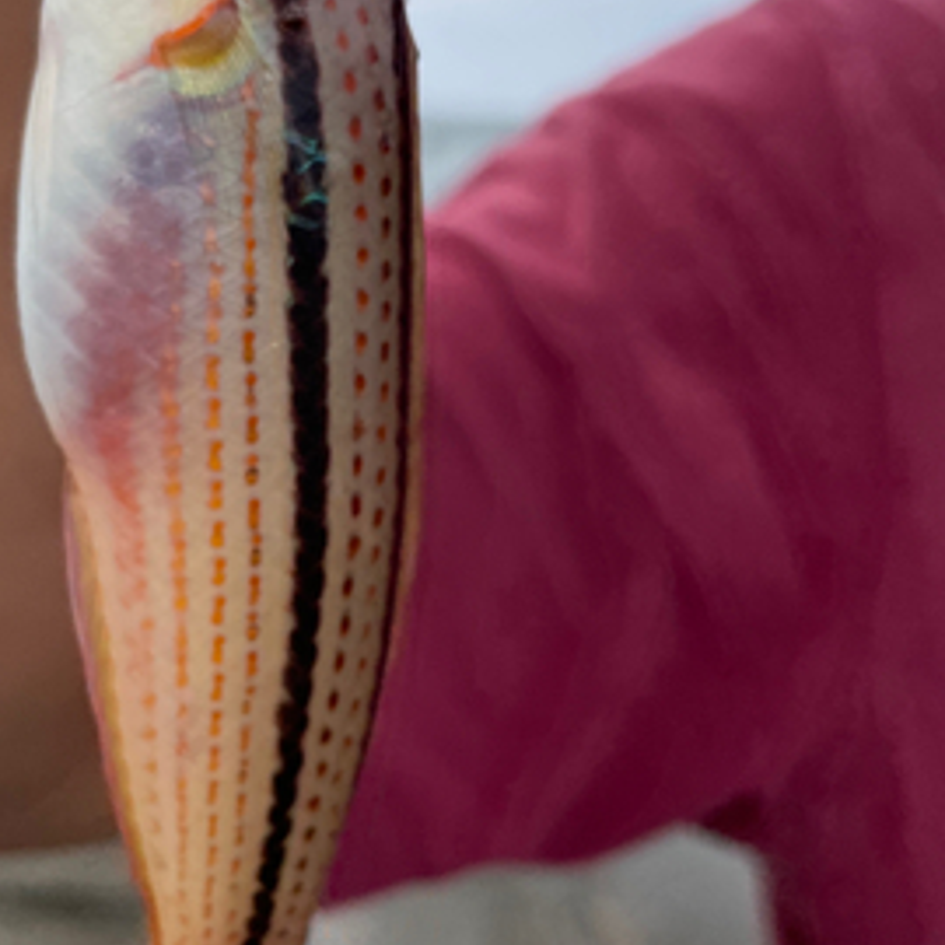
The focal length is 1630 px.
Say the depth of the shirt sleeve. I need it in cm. 32.4
